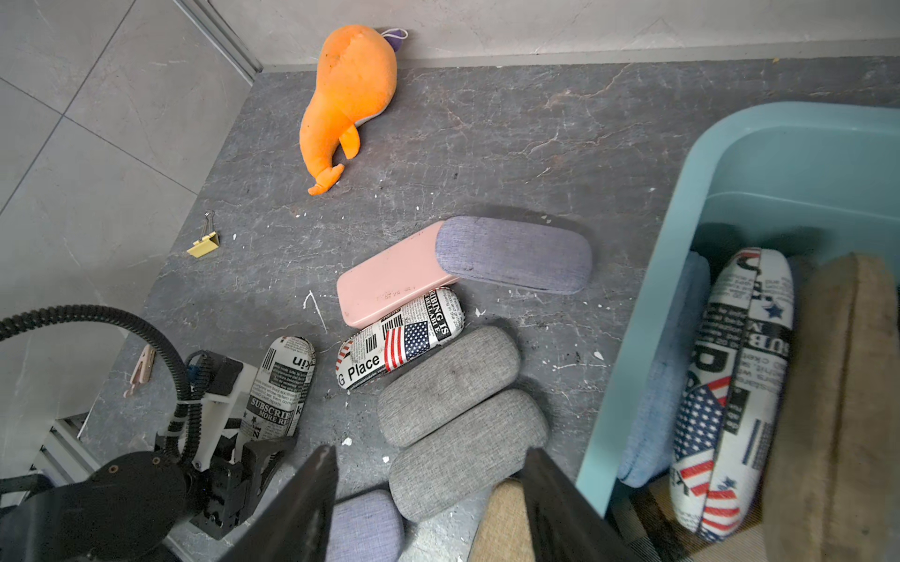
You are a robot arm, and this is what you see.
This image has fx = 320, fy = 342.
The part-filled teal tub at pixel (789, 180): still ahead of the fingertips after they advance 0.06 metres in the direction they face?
yes
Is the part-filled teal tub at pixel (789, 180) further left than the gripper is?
no
